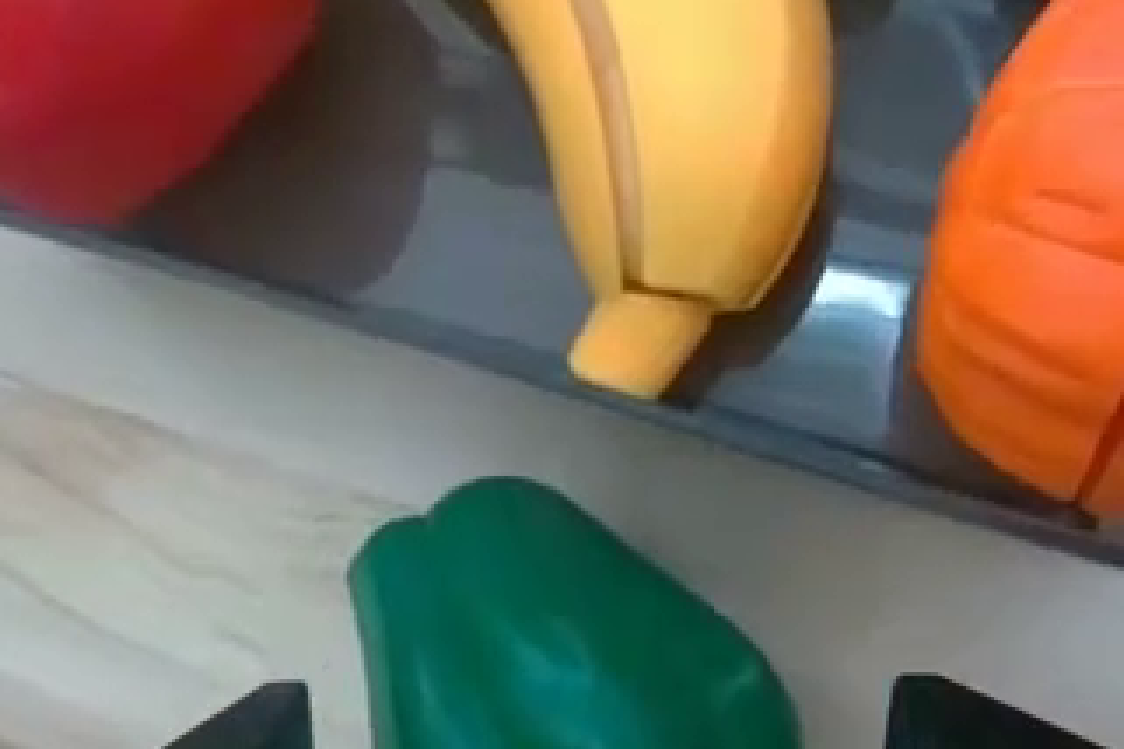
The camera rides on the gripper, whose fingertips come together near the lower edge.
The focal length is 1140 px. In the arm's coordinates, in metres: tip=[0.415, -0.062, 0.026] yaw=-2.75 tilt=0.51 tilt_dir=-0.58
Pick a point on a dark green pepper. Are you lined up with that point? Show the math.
Dark green pepper: pixel (586, 729)
Where the gripper would land: (604, 719)
Gap right in the picture ≈ 0.000 m
Gap up in the picture ≈ 0.000 m
Picture right, in the arm's axes = (cos(yaw), sin(yaw)) = (cos(-2.75), sin(-2.75)) = (-0.924, -0.382)
Picture up, in the arm's axes = (-sin(yaw), cos(yaw)) = (0.382, -0.924)
Move = gap right * picture right + gap up * picture up = 0.000 * (-0.924, -0.382) + 0.000 * (0.382, -0.924) = (0.000, 0.000) m
Target = tip + move = (0.415, -0.062) + (0.000, 0.000) = (0.415, -0.062) m
Length of the move = sqrt(0.000^2 + 0.000^2) = 0.000 m
Lined up (within 0.02 m)? 0.000 < 0.02, so yes
